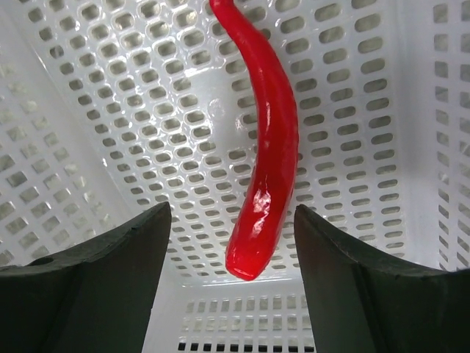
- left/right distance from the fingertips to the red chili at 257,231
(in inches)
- 0.6 inches right
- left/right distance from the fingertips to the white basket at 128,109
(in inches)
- 2.4 inches left
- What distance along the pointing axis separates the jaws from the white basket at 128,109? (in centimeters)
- 5.7 centimeters
